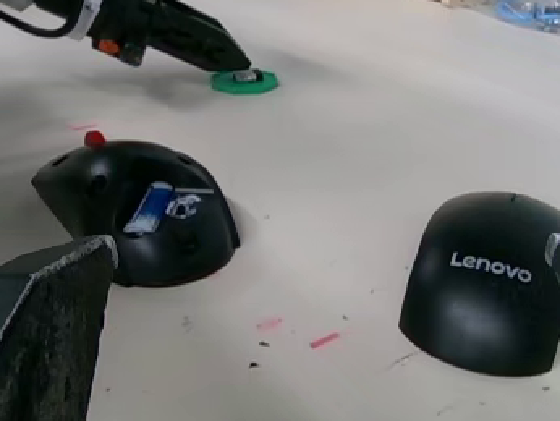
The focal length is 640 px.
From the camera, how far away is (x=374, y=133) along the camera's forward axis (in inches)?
14.42

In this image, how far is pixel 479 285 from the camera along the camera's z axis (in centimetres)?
20.1

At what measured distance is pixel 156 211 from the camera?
24.0 centimetres

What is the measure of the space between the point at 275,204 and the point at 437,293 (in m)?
0.103

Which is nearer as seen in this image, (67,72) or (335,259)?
(335,259)

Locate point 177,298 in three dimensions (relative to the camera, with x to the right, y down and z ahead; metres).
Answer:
(-0.037, 0.032, 0.227)

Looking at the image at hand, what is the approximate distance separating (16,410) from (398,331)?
16.4 cm

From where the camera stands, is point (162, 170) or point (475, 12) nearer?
point (162, 170)

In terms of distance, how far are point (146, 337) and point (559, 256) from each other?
14.2cm

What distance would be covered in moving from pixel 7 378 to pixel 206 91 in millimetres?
376

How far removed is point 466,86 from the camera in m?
0.449

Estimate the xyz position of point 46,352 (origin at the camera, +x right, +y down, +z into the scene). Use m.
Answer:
(-0.027, 0.016, 0.073)

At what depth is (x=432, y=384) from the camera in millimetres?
191

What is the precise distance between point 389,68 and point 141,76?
0.184 meters

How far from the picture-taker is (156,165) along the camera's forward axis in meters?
0.261

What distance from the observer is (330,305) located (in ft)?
0.739

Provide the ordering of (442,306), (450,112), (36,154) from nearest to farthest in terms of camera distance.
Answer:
(442,306)
(36,154)
(450,112)

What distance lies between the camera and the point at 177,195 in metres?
0.248

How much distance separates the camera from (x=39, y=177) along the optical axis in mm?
279

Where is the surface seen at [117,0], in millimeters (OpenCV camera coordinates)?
(-96, -124, 375)

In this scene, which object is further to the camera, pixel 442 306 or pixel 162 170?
pixel 162 170

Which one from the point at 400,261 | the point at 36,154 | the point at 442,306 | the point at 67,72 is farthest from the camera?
the point at 67,72
